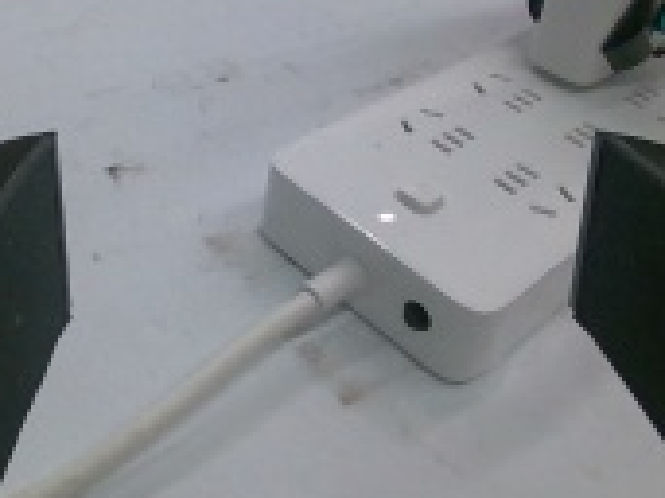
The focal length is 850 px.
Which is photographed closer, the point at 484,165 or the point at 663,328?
the point at 663,328

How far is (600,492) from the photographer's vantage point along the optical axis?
23.1 cm

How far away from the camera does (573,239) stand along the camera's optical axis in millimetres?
257

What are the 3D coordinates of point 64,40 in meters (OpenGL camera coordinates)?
(-0.117, 0.090, -0.352)

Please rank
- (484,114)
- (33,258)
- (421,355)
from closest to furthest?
(33,258), (421,355), (484,114)

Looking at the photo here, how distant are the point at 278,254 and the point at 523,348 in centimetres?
8.0

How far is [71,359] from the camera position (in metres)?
0.233

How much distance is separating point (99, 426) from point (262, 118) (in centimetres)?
15.2

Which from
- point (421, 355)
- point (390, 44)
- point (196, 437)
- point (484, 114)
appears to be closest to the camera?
point (196, 437)

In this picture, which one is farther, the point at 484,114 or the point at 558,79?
the point at 558,79

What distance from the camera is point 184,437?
0.221 m

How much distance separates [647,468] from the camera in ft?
0.782

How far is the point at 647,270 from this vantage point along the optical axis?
0.099 metres

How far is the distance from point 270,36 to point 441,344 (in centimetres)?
19.4

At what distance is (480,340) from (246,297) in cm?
7.1

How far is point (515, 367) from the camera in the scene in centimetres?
25.7

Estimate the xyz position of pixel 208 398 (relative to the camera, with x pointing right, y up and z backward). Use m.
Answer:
(-0.034, -0.040, -0.230)

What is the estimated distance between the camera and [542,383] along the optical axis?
0.836ft

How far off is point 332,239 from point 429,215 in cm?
2.9

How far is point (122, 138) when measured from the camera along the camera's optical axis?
1.010ft

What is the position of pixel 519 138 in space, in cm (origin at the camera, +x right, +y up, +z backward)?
(6.3, 3.8, -29.3)

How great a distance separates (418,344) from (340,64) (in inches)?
6.47
